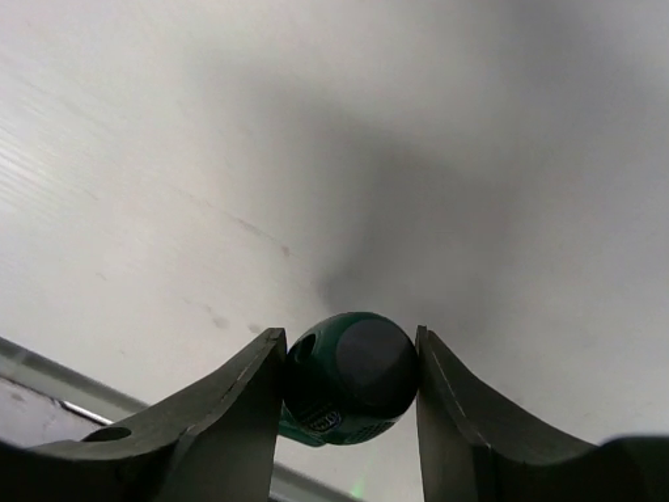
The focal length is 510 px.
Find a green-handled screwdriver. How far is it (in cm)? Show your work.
Position in the image: (347, 383)
Endpoints: (346, 445), (357, 312)
Size in pixels = √((357 - 346)² + (445 - 312)²) = 133 px
Physical size ≈ 3.5 cm
Distance = focal length · physical size / size in pixels = 510 · 3.5 / 133 = 13.4 cm
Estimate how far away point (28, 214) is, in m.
0.186
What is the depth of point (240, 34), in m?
0.121
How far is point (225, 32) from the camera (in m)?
0.122
